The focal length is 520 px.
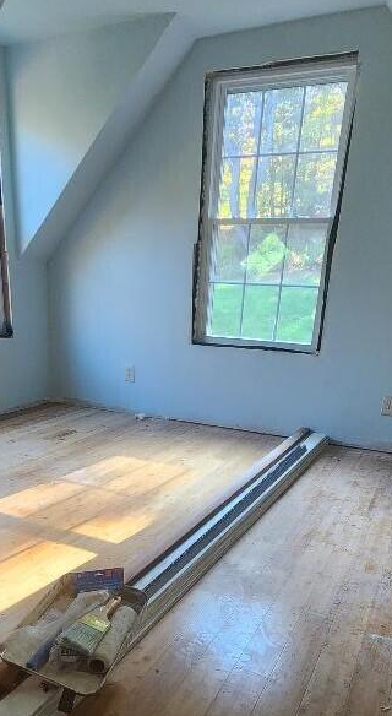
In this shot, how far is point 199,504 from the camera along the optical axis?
2467 mm

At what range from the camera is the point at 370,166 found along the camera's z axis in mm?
3413

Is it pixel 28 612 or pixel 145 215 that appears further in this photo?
pixel 145 215

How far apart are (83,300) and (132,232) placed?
69 cm

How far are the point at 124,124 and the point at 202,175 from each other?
0.63 meters

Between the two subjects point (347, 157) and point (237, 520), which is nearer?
point (237, 520)

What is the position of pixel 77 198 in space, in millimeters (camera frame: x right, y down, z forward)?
(-893, -1169, 4065)

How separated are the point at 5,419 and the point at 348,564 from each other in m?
2.81

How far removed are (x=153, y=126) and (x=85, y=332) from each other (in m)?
1.58

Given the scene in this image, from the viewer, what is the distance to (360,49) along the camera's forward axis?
339 cm

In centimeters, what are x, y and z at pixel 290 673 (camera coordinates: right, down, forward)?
(27, 89, 138)

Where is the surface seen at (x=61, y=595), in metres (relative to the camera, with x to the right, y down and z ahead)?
(-0.43, 0.77, 1.57)

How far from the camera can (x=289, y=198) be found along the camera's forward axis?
12.0ft

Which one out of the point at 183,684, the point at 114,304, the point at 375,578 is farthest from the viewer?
the point at 114,304

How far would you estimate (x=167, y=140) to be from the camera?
390cm

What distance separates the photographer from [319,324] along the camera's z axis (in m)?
3.61

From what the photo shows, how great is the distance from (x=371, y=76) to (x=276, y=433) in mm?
2216

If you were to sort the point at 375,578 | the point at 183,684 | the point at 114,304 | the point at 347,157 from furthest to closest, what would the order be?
1. the point at 114,304
2. the point at 347,157
3. the point at 375,578
4. the point at 183,684

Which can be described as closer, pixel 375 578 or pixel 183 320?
pixel 375 578

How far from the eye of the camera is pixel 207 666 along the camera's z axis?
1.38 meters

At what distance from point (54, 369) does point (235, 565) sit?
3.04m

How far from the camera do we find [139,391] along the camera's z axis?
4200 millimetres

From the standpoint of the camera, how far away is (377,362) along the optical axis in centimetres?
347
